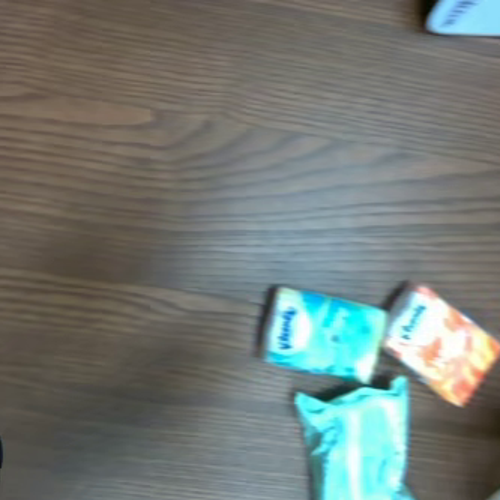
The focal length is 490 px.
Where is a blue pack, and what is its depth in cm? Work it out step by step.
Location: (355, 425)
Edge pixels: (313, 473), (405, 459)
Span in the image = √((405 − 313)² + (473 − 459)²) = 93 px
Physical span ≈ 6.4 cm
Distance from the camera = focal length × physical span / span in the image = 490 × 6.4 / 93 = 33.7 cm
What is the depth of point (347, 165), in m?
0.353
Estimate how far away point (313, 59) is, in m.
0.350
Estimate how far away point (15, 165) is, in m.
0.331
